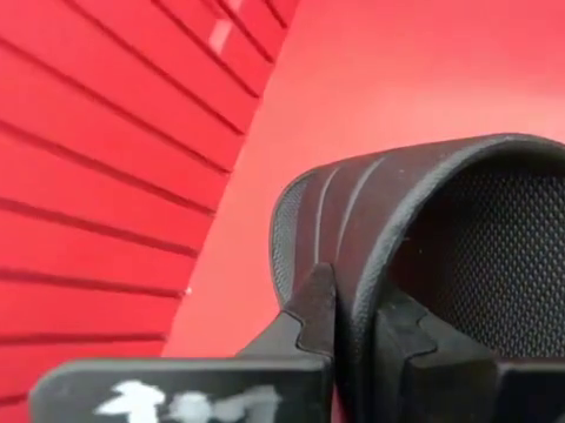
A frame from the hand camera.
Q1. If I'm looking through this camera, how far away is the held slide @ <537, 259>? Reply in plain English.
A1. The depth is 11.5cm.

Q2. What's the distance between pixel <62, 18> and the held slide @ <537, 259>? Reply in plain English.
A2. About 22.0cm apart.

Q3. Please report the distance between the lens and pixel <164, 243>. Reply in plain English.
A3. The depth is 25.7cm.

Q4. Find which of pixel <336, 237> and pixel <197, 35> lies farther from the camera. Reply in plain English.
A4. Looks like pixel <197, 35>.

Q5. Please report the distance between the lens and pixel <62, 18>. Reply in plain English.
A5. That's 18.1cm.

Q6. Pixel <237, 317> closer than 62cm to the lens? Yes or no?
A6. yes

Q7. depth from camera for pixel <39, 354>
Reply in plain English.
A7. About 20.8cm from the camera.

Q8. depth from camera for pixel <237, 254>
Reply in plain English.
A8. Roughly 26.7cm.

